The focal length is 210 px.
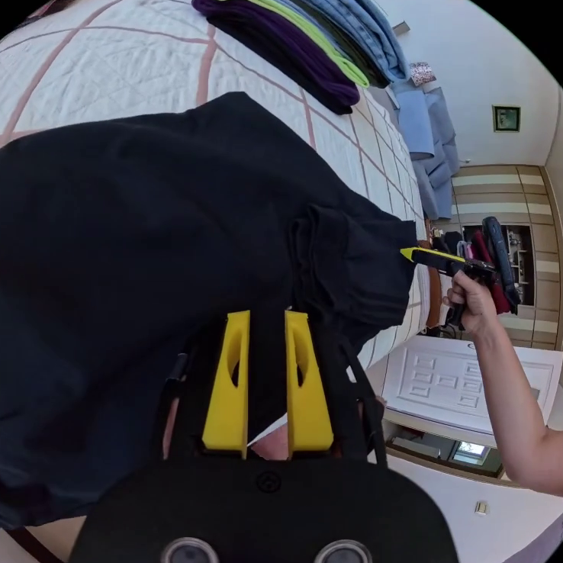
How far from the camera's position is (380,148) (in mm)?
559

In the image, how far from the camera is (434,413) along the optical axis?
167.2cm

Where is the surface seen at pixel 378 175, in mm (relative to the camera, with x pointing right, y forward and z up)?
(251, 493, 276)

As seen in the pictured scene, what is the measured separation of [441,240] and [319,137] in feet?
2.248

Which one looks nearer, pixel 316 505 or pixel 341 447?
pixel 316 505

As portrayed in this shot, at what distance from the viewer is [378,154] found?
0.524 meters

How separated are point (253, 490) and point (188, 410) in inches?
1.46

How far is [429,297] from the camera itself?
29.06 inches

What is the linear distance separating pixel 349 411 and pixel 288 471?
33mm

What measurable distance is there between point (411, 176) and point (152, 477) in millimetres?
1189

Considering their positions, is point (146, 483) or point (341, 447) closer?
point (146, 483)

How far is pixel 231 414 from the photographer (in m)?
0.062

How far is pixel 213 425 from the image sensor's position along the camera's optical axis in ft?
0.189

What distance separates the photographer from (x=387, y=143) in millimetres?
647

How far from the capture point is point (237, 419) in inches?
2.39

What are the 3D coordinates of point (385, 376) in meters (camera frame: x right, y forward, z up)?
(1.249, 2.177, -1.056)

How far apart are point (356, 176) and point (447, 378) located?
2.333 m

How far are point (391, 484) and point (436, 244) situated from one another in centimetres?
92.9

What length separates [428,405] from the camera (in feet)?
5.718

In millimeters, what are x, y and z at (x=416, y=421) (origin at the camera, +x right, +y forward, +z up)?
(1580, 1785, -1473)
